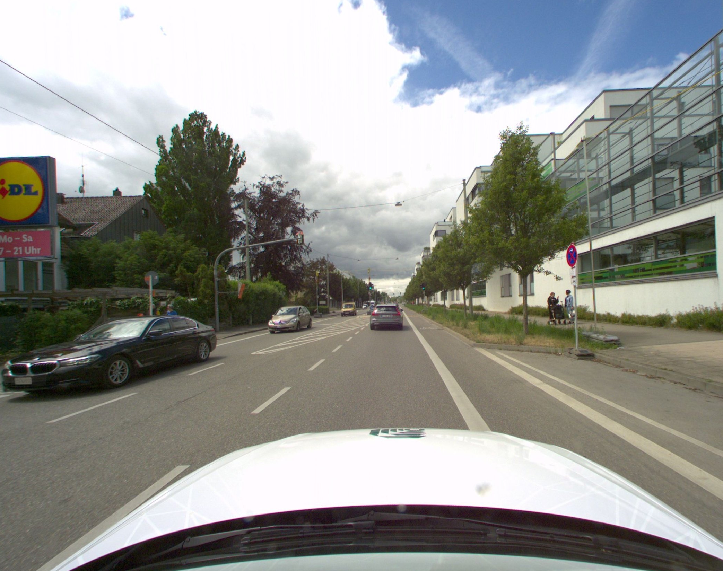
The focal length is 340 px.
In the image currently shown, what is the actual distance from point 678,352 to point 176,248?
1014 inches

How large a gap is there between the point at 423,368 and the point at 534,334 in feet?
19.0

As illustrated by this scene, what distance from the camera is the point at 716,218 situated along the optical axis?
35.3ft

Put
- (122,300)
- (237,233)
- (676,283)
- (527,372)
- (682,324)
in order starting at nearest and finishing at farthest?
(527,372) → (682,324) → (676,283) → (122,300) → (237,233)

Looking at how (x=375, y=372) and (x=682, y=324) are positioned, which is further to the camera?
(x=682, y=324)

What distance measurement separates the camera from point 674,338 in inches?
342

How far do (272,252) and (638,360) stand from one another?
41.6 metres

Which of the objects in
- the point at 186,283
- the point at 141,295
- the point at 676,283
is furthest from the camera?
the point at 186,283

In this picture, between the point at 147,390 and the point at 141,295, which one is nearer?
the point at 147,390

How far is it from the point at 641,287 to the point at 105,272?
101 feet

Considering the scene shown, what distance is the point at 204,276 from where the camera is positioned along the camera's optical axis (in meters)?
21.7

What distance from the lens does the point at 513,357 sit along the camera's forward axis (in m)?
8.58

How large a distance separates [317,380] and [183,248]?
21.8 m

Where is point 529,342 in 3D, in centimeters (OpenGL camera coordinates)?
(532, -178, -1007)

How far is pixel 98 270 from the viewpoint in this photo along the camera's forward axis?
77.8ft

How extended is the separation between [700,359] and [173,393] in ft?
34.1

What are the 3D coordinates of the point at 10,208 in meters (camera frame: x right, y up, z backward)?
(-12.54, 2.71, -13.56)

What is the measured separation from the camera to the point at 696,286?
11.6m

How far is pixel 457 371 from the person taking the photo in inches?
277

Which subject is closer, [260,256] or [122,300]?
[122,300]

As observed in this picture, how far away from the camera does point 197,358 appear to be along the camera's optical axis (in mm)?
10619

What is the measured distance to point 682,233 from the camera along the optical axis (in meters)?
13.7

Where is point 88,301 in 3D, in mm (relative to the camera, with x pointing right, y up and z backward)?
(-14336, -926, -19330)
